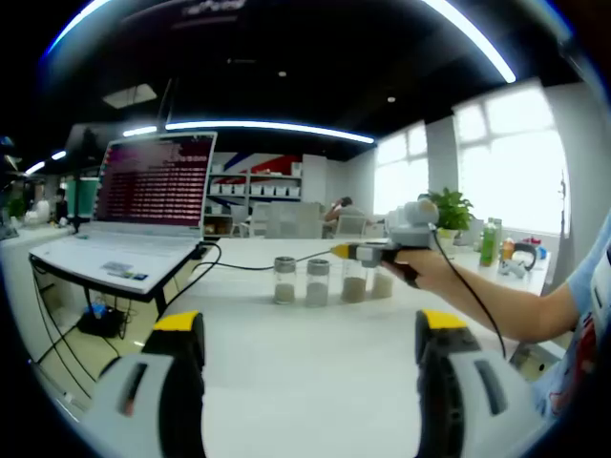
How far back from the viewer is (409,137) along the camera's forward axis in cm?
326.7

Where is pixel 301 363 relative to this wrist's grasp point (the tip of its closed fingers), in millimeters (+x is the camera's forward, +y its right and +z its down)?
(88, -11, 125)

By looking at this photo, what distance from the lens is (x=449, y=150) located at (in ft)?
7.699

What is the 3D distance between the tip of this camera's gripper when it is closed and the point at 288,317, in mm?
241

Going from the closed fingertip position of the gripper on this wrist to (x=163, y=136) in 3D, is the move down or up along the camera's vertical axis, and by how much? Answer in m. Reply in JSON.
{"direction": "up", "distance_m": 0.272}

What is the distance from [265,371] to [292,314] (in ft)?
0.514

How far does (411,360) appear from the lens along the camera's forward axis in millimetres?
202

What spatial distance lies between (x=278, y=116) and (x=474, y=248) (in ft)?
12.758

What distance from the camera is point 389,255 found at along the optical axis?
306 mm

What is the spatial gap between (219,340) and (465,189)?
10.048ft

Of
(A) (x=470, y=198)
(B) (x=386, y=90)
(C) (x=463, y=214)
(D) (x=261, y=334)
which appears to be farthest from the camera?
(B) (x=386, y=90)

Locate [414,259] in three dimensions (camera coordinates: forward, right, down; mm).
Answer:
(276, 159, 50)

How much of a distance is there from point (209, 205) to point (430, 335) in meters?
5.593

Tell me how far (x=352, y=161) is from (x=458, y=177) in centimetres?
356.0

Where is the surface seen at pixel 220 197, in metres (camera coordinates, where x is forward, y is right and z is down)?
(4.912, -2.454, -0.790)

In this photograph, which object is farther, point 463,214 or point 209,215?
point 209,215

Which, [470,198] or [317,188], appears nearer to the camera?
[470,198]

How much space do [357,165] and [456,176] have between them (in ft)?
10.548

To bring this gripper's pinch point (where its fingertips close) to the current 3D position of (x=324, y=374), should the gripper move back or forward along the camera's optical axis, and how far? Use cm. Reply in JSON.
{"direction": "forward", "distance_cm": 6.7}

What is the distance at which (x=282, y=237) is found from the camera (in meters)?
1.729

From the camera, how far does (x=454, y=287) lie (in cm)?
21.7

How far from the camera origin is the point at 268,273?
570mm

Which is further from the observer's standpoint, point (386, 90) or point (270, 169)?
point (270, 169)

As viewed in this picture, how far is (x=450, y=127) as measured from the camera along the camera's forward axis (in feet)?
7.346

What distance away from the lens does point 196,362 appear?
62mm

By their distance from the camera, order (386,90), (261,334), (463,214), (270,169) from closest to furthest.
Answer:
(261,334), (463,214), (386,90), (270,169)

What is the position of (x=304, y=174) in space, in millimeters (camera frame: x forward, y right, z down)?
(5393, -212, -1449)
